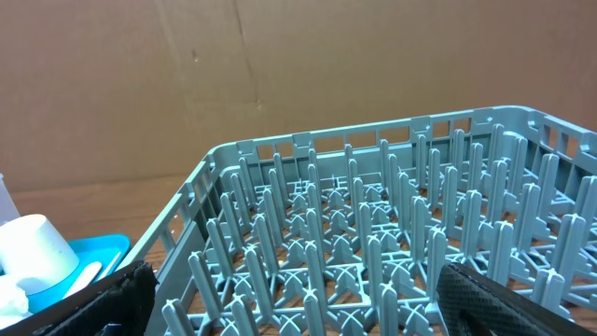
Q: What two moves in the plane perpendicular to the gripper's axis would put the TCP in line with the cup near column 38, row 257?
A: left 331 mm, then down 194 mm
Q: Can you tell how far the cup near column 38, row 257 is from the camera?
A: about 384 mm
